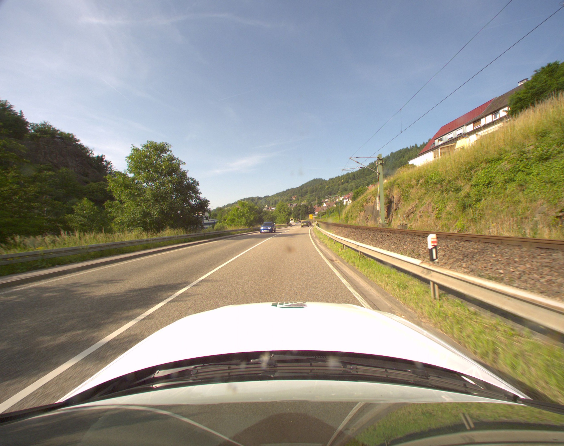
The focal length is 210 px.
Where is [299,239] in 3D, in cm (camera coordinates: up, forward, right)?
(-141, 1751, 117)

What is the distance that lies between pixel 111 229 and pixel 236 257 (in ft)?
96.7

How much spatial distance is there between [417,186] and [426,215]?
4313 millimetres

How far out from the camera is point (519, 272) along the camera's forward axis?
3895mm

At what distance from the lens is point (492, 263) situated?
4.48 metres

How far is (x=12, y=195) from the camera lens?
19993 millimetres

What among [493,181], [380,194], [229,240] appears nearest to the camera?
[493,181]

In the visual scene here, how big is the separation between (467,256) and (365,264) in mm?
2410

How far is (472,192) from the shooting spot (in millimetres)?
11711

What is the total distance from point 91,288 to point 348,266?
22.2 ft

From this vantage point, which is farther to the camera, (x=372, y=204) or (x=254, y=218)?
(x=254, y=218)

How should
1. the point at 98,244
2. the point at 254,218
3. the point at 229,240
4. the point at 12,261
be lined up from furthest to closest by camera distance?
the point at 254,218 → the point at 229,240 → the point at 98,244 → the point at 12,261

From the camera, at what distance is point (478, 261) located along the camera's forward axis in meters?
4.78

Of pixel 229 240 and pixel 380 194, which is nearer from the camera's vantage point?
pixel 229 240

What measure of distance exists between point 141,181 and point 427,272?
19883 mm

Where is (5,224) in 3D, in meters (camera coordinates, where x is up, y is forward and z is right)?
(-0.24, 16.41, -21.84)

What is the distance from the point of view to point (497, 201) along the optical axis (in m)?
10.3

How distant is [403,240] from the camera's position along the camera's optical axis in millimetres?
8507

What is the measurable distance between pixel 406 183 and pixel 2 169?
3869cm

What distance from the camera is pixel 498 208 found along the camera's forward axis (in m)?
10.1

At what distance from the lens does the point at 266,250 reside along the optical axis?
1076 centimetres

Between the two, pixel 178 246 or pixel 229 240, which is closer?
pixel 178 246

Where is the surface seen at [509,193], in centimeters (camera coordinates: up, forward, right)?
(129, 991, 1049)
